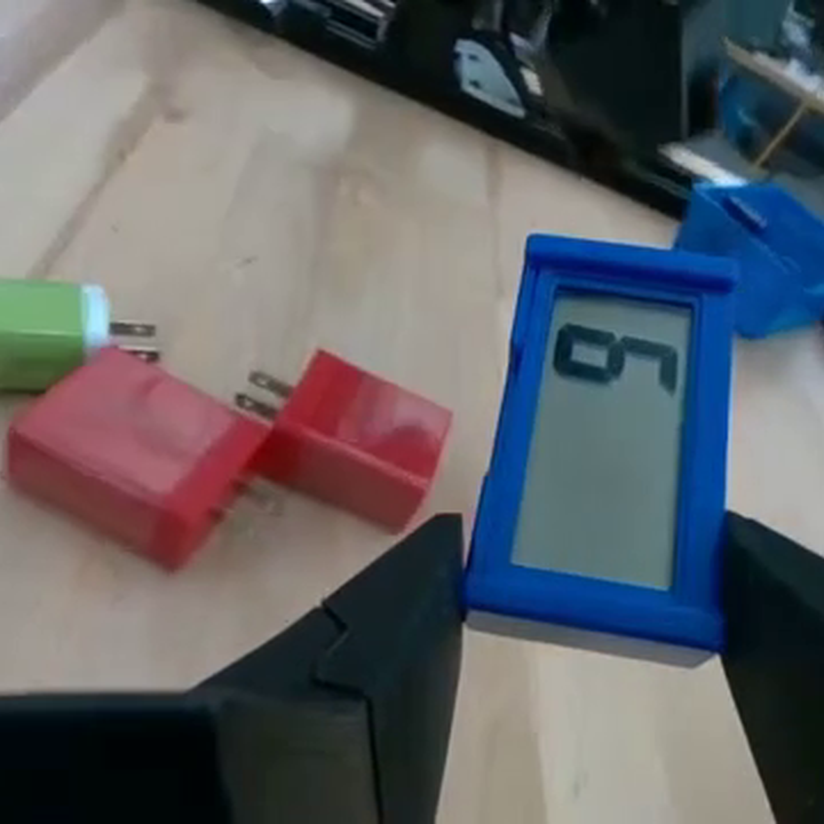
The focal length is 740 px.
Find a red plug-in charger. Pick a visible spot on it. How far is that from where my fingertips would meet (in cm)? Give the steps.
Where the fingertips would meet: at (583, 542), depth ≈ 10.9 cm
Red plug-in charger: at (129, 449), depth ≈ 20.5 cm
Forward = object depth − fingertip depth = 20.5 − 10.9 = 9.6 cm
Right of the fingertips ≈ -11.7 cm
Down from the fingertips ≈ -0.9 cm
Straight-line distance = √(forward² + right² + down²) = √(9.6² + (-11.7)² + (-0.9)²) = 15.2 cm
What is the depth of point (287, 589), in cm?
22.8
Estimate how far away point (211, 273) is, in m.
0.308
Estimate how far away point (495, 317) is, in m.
0.386
